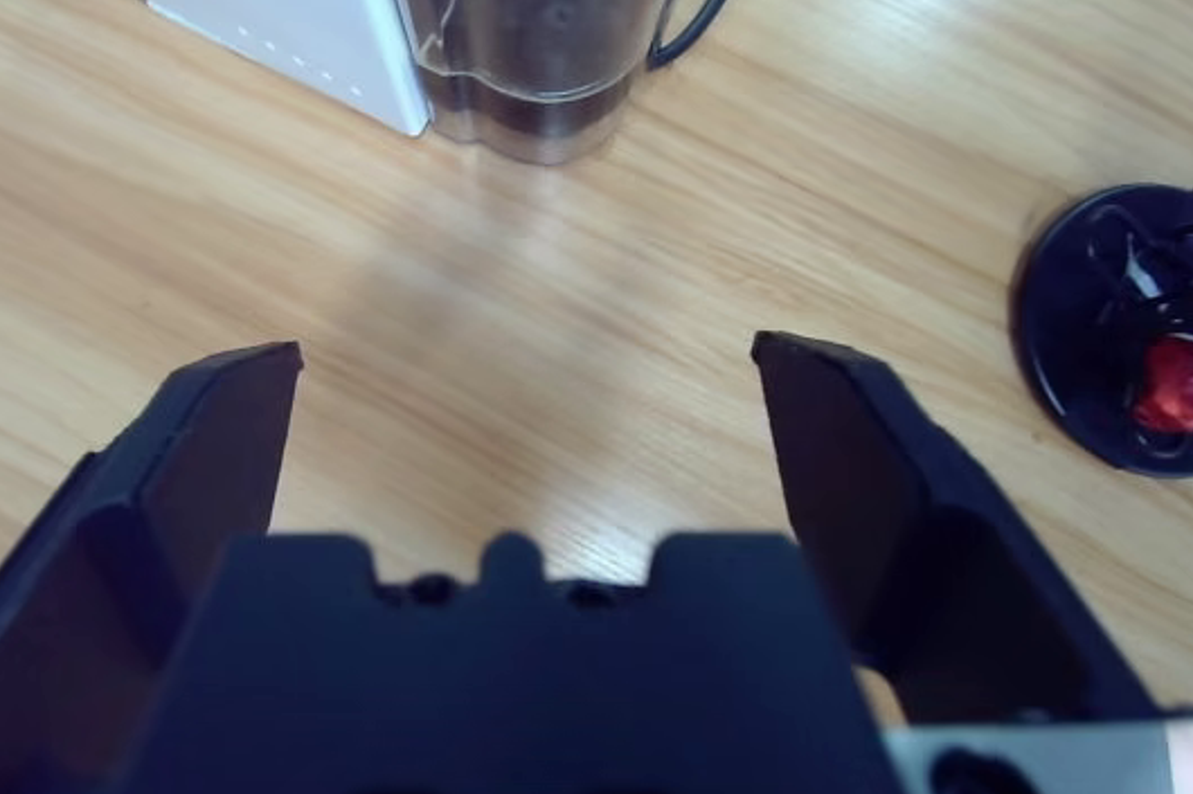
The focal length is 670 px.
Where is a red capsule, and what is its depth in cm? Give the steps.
Position in the image: (1171, 385)
Endpoints: (1171, 336), (1171, 432)
Span in pixels = 432 - 336 = 96 px
True span ≈ 3.1 cm
Distance = focal length · true span / span in pixels = 670 · 3.1 / 96 = 21.6 cm
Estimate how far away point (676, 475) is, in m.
0.244
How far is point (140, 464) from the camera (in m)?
0.077
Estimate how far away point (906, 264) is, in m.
0.251
